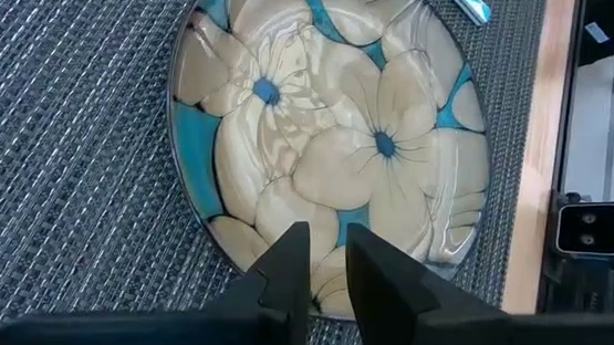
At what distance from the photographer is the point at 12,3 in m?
0.155

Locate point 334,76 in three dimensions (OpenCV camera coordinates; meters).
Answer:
(0.017, -0.060, 0.224)

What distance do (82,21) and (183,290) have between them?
139mm

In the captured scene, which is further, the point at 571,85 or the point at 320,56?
the point at 571,85

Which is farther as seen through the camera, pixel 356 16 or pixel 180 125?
pixel 356 16

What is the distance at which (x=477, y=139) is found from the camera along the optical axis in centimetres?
25.7

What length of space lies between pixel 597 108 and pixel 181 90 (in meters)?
2.746

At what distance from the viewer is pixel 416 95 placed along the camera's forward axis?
9.81 inches

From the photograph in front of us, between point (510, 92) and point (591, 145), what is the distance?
2.290m

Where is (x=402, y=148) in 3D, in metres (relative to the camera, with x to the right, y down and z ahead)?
(0.063, -0.016, 0.239)

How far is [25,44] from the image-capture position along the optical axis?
15.5 centimetres

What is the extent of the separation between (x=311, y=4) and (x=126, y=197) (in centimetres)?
15.4

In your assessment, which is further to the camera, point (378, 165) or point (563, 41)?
point (563, 41)

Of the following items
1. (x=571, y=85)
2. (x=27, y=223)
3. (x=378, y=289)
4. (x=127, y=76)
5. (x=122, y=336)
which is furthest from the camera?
(x=571, y=85)

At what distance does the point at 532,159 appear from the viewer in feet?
1.081

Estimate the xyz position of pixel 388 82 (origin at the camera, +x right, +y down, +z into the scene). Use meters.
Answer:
(0.054, -0.060, 0.241)

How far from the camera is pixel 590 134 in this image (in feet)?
6.925

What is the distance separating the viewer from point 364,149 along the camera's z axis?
0.744 ft

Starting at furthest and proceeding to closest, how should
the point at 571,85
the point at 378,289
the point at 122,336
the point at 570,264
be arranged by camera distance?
the point at 571,85, the point at 570,264, the point at 378,289, the point at 122,336

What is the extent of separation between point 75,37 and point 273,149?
0.361ft

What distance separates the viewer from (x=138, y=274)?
6.45 inches

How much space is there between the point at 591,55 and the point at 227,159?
71.6 centimetres

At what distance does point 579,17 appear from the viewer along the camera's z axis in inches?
16.63
